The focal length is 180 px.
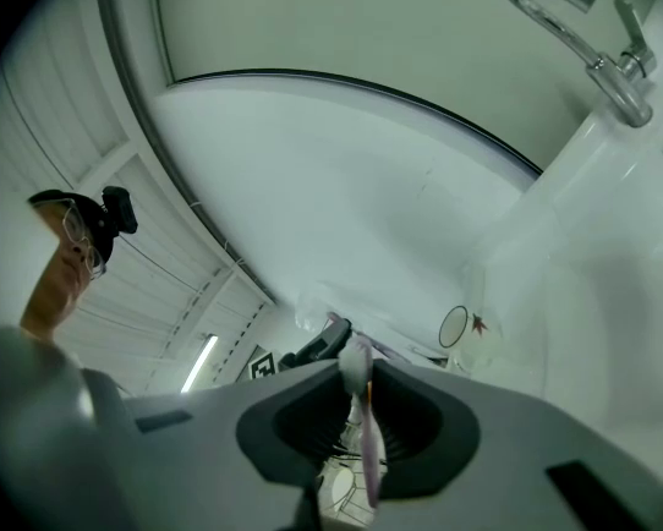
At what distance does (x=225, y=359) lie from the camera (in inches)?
134.82

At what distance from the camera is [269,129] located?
48.2cm

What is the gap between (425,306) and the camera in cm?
81.0

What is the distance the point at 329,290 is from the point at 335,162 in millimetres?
1036

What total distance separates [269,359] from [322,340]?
3.55 inches

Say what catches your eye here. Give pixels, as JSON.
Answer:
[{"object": "pale toothbrush", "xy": [366, 448]}]

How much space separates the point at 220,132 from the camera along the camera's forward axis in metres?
0.61

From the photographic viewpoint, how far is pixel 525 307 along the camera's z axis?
202 mm

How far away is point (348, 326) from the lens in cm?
30.1

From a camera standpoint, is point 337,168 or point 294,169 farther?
point 294,169

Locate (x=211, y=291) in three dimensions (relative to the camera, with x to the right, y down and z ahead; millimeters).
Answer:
(-1599, 339, 2263)

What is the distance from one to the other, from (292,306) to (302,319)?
2.21 meters

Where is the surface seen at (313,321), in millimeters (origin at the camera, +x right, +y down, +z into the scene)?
(-131, 395, 1292)

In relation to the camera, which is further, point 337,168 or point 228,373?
point 228,373

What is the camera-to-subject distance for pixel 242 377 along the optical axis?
340.8 centimetres

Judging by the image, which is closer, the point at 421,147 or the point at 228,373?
the point at 421,147

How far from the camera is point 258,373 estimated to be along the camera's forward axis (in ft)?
0.88

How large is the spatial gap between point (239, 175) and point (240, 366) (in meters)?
3.95
